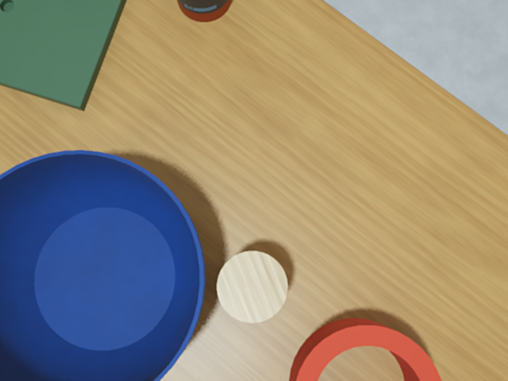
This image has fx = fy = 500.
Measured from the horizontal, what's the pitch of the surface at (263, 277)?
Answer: about 0°
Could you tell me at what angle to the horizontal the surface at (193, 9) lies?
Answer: about 89°
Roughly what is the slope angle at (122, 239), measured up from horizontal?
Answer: about 0°
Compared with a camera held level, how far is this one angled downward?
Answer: about 81°
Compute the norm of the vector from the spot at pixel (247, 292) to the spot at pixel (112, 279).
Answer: about 4.7 inches
